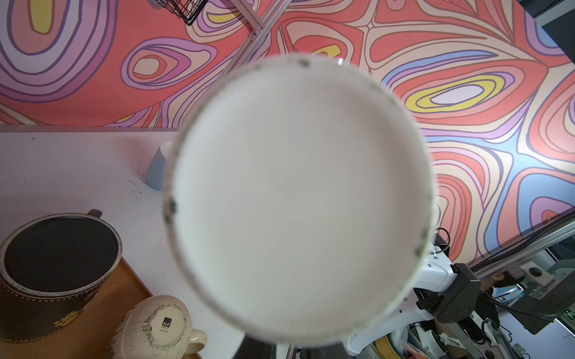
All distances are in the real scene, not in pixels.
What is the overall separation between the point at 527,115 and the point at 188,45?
0.95m

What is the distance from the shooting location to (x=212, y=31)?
0.59 m

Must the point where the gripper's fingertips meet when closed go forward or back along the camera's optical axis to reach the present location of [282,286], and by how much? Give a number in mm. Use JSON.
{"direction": "back", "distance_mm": 33}

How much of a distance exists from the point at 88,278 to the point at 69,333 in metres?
0.11

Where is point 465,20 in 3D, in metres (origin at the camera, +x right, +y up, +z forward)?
(0.478, 0.396, 0.542)

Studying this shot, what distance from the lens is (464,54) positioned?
0.56 m

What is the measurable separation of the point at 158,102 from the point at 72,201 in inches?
14.29

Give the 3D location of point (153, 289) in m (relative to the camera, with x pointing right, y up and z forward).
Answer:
(-0.257, -0.200, 0.378)

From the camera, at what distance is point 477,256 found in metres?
0.65

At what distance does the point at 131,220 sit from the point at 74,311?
20.0cm

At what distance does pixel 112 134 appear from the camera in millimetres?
527

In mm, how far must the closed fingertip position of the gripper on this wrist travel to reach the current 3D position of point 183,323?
302

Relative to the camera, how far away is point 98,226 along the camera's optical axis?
278 millimetres

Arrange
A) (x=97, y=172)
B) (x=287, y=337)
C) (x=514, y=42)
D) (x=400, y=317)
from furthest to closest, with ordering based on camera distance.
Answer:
1. (x=514, y=42)
2. (x=97, y=172)
3. (x=400, y=317)
4. (x=287, y=337)

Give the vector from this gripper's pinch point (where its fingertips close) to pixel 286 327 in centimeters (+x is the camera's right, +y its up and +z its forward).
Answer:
(0.0, 1.1, -3.7)

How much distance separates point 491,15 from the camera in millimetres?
527

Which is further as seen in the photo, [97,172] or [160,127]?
[160,127]

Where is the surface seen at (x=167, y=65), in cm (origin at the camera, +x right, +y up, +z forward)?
(-33.9, 28.9, 56.1)

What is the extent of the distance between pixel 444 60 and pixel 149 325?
2.810 feet

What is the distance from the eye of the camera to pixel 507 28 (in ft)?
1.72

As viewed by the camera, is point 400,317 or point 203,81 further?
point 203,81

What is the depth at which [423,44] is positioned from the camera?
1.894 ft

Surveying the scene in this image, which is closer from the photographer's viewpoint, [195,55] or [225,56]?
[195,55]

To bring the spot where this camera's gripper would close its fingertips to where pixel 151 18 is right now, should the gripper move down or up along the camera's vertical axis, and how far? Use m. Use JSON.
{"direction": "up", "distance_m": 0.382}

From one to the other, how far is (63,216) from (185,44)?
1.607ft

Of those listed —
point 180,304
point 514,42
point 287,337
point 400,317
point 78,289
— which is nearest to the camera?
point 287,337

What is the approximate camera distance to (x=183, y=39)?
0.54m
